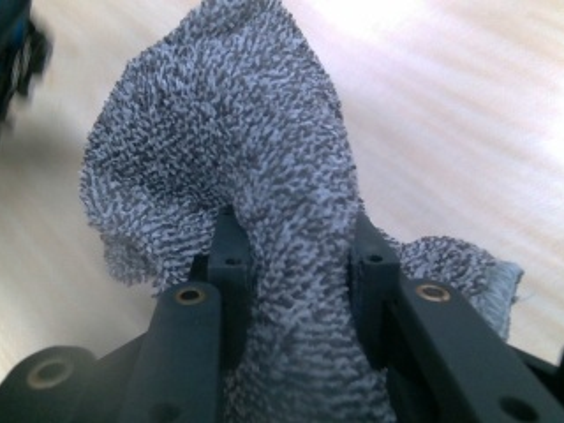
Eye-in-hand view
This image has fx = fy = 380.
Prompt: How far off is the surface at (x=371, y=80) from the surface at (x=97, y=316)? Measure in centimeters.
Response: 15.0 cm

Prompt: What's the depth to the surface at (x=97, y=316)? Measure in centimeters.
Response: 13.0 cm

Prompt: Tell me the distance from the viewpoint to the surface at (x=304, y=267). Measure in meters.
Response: 0.078 m

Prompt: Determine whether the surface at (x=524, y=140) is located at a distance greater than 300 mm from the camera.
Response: nope

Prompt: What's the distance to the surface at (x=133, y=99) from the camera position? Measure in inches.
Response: 3.7 in

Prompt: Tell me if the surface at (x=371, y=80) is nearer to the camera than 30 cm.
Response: yep

